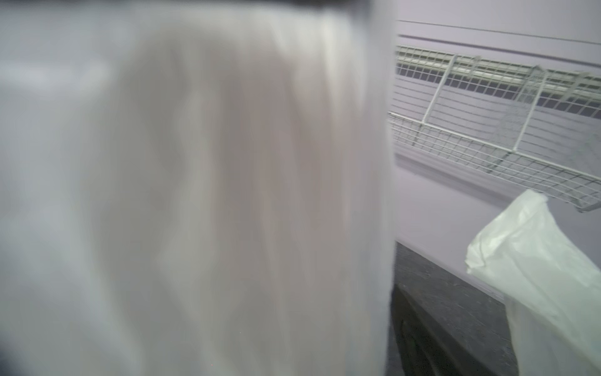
If I'm looking through this camera, how far away is the surface at (x=471, y=57)? In centimeters, please. No need to be exact. Answer in JSON. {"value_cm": 35}
Which is closer: the surface at (x=406, y=184), the surface at (x=549, y=59)? Answer in JSON. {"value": "surface at (x=549, y=59)"}
Give me the direct distance from the surface at (x=471, y=57) to the surface at (x=469, y=22). In centimeters, please. No need to be exact. Answer in JSON. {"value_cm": 6}
